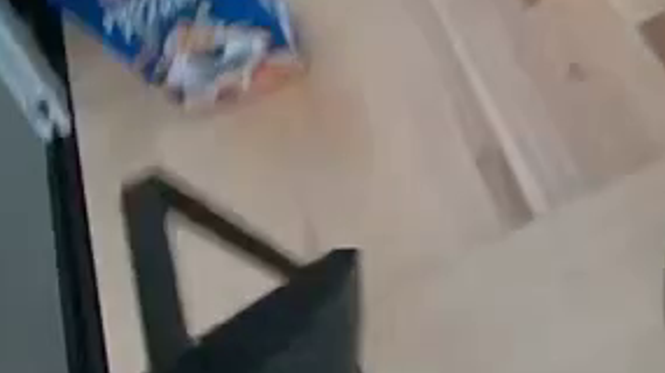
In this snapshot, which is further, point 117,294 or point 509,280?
point 117,294

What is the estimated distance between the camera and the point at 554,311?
285 mm

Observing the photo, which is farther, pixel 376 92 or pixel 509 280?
pixel 376 92

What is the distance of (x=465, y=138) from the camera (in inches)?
15.02

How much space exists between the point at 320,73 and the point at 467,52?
0.282ft

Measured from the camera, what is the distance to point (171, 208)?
0.713 ft

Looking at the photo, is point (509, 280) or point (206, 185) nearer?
point (509, 280)

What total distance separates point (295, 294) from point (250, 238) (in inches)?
6.59

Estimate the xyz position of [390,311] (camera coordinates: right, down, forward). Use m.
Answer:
(0.025, 0.051, 0.312)

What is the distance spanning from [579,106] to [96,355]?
27.9 cm

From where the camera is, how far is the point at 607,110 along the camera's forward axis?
0.35 metres

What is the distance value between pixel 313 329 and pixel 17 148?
46.6cm

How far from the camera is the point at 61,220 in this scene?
1.531 feet

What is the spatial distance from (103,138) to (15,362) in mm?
133

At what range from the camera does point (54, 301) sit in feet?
1.46

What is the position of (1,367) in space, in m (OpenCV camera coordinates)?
(-0.174, 0.096, 0.442)

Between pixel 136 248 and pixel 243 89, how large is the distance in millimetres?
250

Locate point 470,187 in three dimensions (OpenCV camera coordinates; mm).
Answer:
(69, 1, 370)

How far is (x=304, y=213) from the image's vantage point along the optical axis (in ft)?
1.32

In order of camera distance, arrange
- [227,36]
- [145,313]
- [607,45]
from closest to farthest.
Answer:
[145,313] → [607,45] → [227,36]

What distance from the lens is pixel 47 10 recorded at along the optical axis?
1.773 ft

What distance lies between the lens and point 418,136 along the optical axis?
393 millimetres

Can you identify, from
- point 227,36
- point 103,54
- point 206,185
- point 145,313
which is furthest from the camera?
point 103,54
